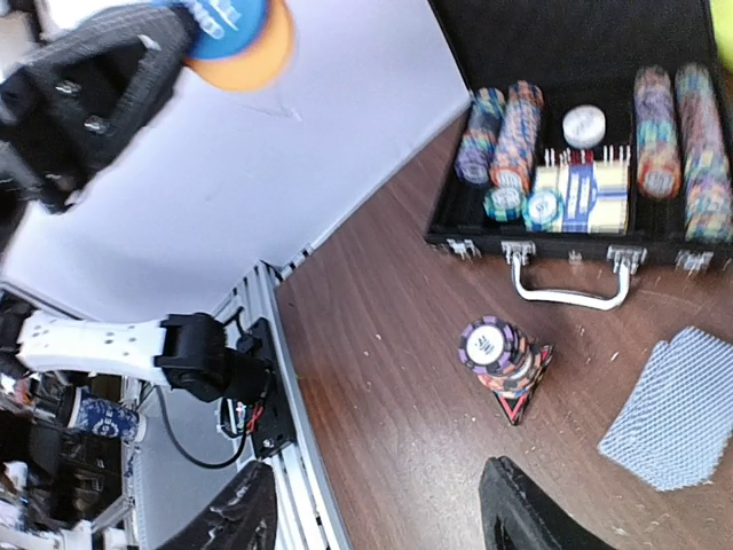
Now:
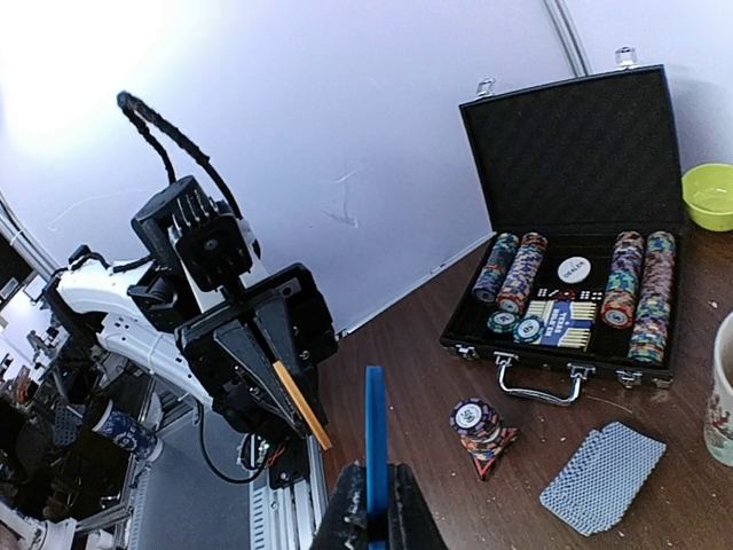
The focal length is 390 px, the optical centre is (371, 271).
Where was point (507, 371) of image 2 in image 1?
[524, 268]
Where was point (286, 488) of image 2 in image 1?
[274, 456]
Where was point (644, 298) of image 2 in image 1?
[694, 150]
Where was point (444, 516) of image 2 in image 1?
[471, 477]
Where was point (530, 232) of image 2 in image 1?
[518, 81]
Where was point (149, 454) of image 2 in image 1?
[134, 434]
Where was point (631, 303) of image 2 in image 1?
[677, 157]
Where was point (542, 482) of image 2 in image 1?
[596, 420]
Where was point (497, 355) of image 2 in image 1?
[506, 247]
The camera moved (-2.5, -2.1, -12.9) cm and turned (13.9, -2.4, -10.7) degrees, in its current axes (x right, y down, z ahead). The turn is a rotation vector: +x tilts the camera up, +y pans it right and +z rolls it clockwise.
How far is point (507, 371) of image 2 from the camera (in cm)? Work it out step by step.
Same point in image 1: (524, 268)
Lens distortion: too large to triangulate
Depth ≈ 44.5 cm
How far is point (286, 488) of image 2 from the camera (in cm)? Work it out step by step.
Same point in image 1: (274, 456)
Lens distortion: too large to triangulate
Depth ≈ 48.8 cm
